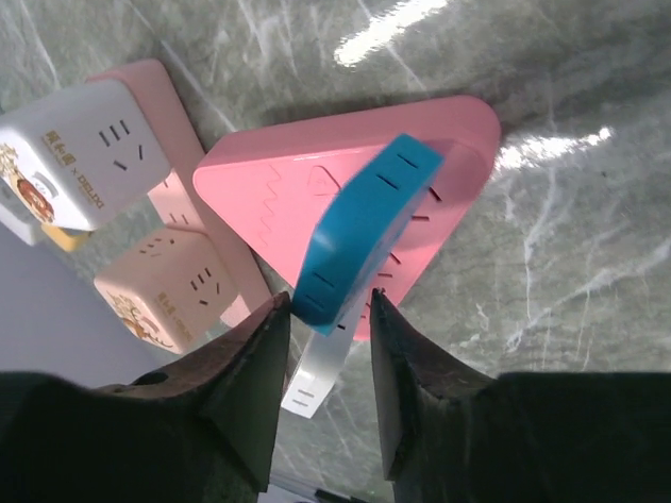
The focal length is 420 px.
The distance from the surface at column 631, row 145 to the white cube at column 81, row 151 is 226 millimetres.
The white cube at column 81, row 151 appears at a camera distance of 193 millimetres.
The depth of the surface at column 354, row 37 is 167 millimetres.
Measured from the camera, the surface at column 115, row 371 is 645 millimetres away.
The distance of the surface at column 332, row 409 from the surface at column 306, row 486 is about 333 millimetres.
